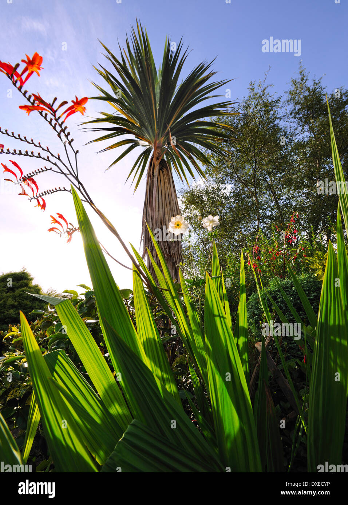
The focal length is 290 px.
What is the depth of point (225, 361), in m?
0.327
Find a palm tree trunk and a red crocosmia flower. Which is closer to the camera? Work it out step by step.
Palm tree trunk: at (161, 217), depth: about 272.0 cm
Red crocosmia flower: at (32, 108), depth: about 48.1 cm
Comparison: 48.1 < 272.0
Answer: red crocosmia flower
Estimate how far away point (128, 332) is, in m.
0.334
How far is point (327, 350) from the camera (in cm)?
30.8
